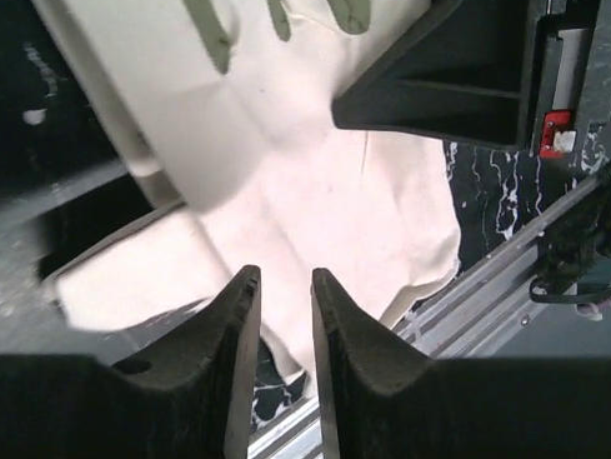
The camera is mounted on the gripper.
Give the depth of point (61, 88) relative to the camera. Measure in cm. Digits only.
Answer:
16.1
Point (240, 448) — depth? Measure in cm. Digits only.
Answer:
9.4
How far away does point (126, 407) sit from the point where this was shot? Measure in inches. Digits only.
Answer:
1.6
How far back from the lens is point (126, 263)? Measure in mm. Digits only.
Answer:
173
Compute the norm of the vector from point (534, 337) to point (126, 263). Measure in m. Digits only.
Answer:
0.378
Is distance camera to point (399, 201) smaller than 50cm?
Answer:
yes
